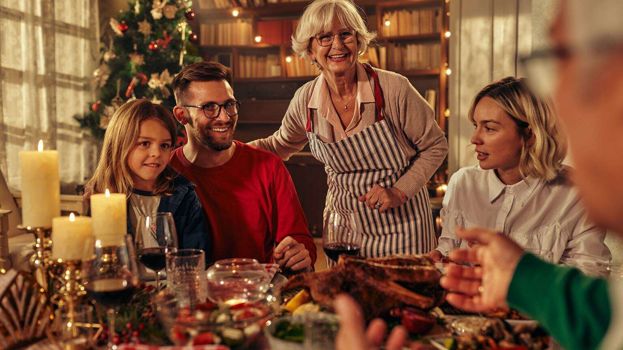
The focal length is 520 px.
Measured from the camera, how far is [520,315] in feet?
3.55

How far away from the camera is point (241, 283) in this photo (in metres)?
1.16

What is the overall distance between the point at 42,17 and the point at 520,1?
161 inches

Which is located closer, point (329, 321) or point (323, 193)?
point (329, 321)

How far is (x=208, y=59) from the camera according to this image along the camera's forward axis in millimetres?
6273

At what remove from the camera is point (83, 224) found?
108cm

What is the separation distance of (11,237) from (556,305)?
11.9 feet

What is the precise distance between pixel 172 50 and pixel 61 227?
13.3 ft

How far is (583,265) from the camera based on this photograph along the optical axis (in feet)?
5.25

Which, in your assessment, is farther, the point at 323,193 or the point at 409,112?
the point at 323,193

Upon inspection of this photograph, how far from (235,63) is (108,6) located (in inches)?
59.0

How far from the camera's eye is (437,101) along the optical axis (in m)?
5.73

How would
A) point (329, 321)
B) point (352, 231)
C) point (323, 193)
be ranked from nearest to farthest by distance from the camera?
1. point (329, 321)
2. point (352, 231)
3. point (323, 193)

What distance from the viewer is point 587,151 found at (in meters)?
0.50

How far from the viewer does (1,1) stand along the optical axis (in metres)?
4.38

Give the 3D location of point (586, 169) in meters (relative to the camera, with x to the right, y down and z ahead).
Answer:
(0.27, -0.01, 0.50)

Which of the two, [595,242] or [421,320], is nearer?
[421,320]

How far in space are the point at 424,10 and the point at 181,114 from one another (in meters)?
4.39

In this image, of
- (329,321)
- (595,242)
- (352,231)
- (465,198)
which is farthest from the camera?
(465,198)

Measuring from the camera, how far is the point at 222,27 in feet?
20.4

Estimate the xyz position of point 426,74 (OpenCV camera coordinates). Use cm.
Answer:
(128, -112, 582)

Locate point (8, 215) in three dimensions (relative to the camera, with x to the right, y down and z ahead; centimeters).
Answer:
(-197, 26, 340)

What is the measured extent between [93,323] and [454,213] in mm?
1406
